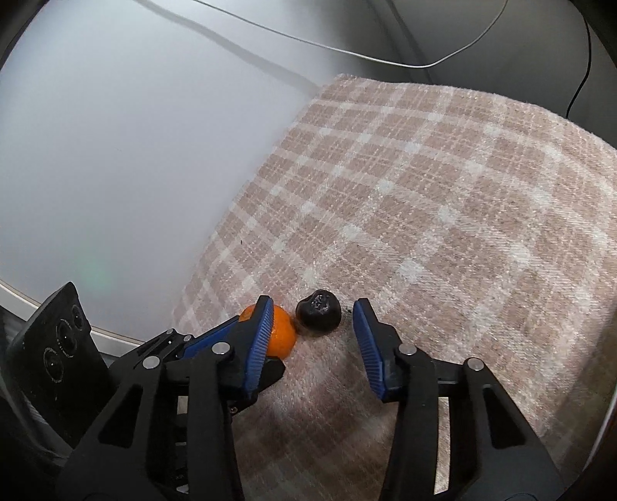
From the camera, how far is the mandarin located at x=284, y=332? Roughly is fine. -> 13 cm
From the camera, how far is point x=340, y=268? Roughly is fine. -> 15 cm
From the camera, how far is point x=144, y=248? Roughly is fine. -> 23 cm
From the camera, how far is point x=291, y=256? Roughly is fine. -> 17 cm
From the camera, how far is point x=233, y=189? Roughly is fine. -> 26 cm
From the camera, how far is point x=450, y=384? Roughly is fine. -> 6 cm
